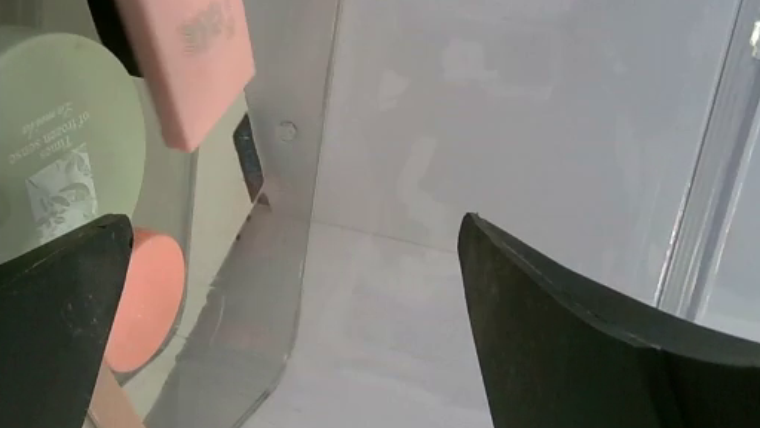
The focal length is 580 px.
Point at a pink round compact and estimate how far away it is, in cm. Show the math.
Location: (146, 299)
Edge pixels: (134, 370), (165, 235)
Size in pixels = sqrt((165 - 134)^2 + (370 - 235)^2) = 139 px
Real size ≈ 5.4 cm
Distance = focal length * real size / size in pixels = 580 * 5.4 / 139 = 22.5 cm
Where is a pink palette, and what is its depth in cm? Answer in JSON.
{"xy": [181, 17], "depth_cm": 18.8}
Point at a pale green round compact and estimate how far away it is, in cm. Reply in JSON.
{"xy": [64, 146], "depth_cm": 15.1}
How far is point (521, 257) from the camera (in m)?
0.112
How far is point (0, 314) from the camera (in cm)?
8.9
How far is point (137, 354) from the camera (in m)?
0.227
